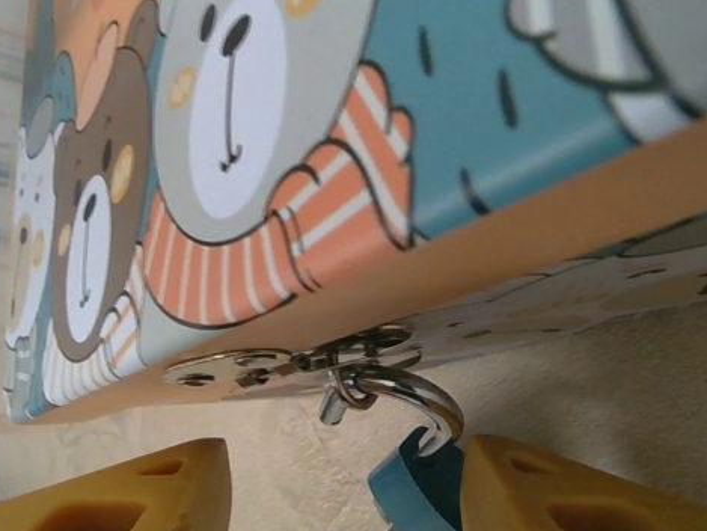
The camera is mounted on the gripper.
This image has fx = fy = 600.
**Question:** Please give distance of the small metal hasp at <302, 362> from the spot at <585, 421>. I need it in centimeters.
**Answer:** around 5.7 cm

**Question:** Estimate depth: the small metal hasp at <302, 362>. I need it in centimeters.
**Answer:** around 7.5 cm

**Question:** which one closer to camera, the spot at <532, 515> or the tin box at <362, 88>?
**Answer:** the tin box at <362, 88>

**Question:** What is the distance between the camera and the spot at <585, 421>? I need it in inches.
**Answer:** around 4.1 in

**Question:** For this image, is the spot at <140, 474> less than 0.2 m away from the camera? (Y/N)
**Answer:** Y

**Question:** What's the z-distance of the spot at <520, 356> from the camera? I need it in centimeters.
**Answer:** around 11.5 cm

